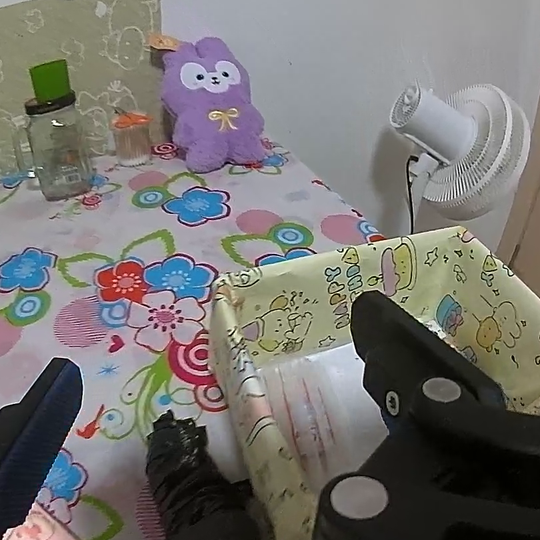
Operator: Teleop here, how wide is the purple plush rabbit so I can set the jaws? Use a full sentence.
Robot: The purple plush rabbit has a width of 0.121 meters.
Operator: Who's farther from the camera here, the purple plush rabbit or the green lid? Use a full sentence.
Robot: Out of the purple plush rabbit and the green lid, the one further from the camera is the purple plush rabbit.
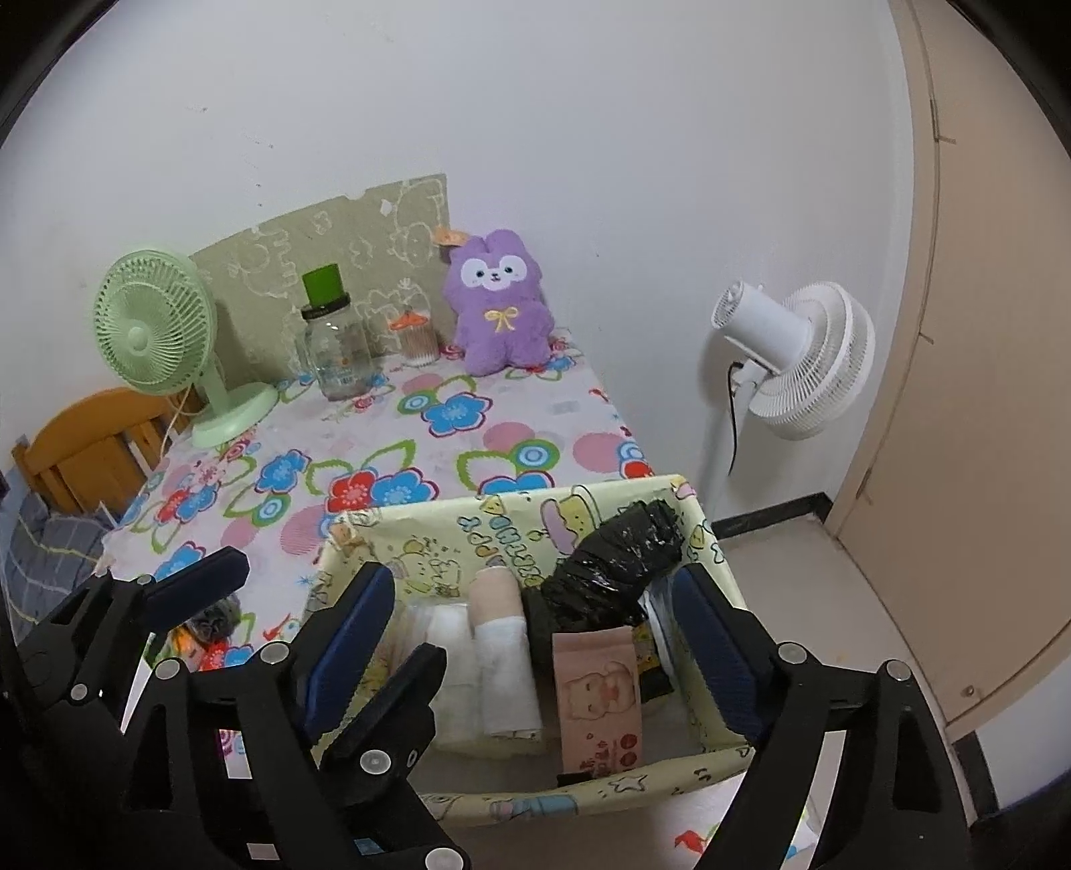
Operator: Teleop here, how wide is the purple bunny toy so I can set the jaws? Use a full sentence.
Robot: The purple bunny toy has a width of 0.124 meters.
